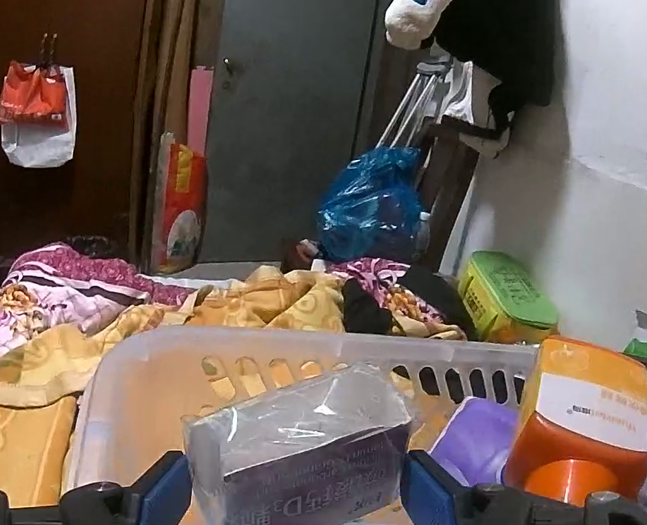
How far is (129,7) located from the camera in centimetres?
190.2

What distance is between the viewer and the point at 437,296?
3.981ft

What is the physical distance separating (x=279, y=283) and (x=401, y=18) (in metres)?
0.657

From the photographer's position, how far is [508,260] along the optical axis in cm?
131.0

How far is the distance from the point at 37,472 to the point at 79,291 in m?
0.525

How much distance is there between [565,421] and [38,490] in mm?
615

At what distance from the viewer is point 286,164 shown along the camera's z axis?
2.639 metres

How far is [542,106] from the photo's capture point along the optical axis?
1.267 m

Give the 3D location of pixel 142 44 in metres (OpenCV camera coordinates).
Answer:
(-0.734, -0.942, 2.001)

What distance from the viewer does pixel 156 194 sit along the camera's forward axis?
7.748ft

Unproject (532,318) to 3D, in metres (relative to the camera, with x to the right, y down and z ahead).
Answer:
(0.468, 0.114, 1.113)

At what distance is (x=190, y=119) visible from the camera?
2480mm

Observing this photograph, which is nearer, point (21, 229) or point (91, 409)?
point (91, 409)

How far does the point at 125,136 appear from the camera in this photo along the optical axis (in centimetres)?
209.9

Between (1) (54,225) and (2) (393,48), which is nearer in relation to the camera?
(1) (54,225)

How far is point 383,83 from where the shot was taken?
256.7 centimetres

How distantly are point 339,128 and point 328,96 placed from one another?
0.182 meters

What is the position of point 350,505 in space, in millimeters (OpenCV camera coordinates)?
(8, 71, 143)

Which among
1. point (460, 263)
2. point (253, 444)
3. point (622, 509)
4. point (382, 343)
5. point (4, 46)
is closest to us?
point (622, 509)

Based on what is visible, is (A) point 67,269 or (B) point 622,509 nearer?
(B) point 622,509

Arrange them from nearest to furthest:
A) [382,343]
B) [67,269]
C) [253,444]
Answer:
[253,444] → [382,343] → [67,269]

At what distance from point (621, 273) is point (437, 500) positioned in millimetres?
1061

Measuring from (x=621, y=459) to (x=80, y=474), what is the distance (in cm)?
17.2
